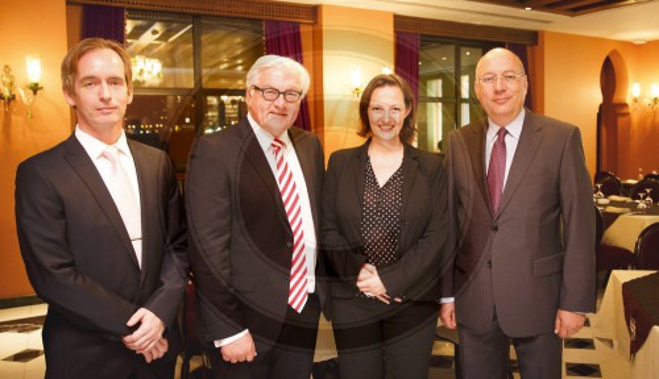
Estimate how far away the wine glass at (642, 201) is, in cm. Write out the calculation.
Edges: (641, 192), (642, 210)
True span ≈ 20.3 cm
Span in pixels = √((642 - 641)² + (210 - 192)²) = 18 px
Focal length ≈ 550 px
Depth = focal length × true span / span in pixels = 550 × 20.3 / 18 = 620.3 cm
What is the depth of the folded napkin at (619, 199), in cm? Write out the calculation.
Edges: (606, 197), (633, 200)
True span ≈ 33.1 cm
Span in pixels = √((633 - 606)² + (200 - 197)²) = 27 px
Depth = focal length × true span / span in pixels = 550 × 33.1 / 27 = 674.3 cm
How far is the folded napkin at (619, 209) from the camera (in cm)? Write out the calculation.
Edges: (604, 208), (631, 211)
True span ≈ 28.5 cm
Span in pixels = √((631 - 604)² + (211 - 208)²) = 27 px
Depth = focal length × true span / span in pixels = 550 × 28.5 / 27 = 580.6 cm
